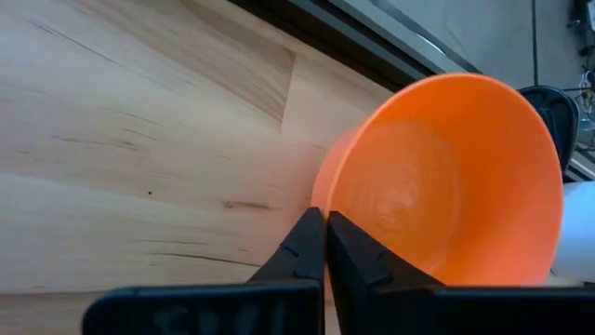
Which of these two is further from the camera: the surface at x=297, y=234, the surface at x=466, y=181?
the surface at x=466, y=181
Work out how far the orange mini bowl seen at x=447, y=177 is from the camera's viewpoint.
16.0 cm
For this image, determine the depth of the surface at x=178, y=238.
11.7 cm
